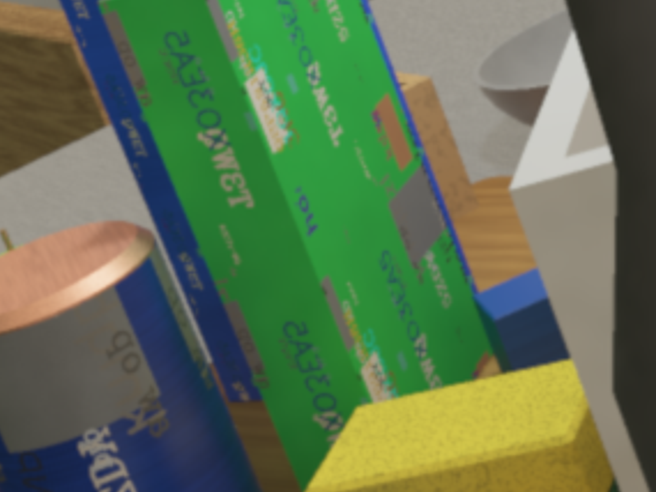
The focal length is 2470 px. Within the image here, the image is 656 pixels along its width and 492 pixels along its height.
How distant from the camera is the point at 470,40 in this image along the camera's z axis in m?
1.29

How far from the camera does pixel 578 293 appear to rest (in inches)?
25.03

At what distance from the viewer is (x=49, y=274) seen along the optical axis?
0.75m

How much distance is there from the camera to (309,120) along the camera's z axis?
30.62 inches

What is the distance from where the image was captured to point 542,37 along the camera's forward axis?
3.664 feet

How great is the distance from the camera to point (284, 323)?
0.78 meters

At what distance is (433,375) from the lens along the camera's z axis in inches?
32.26
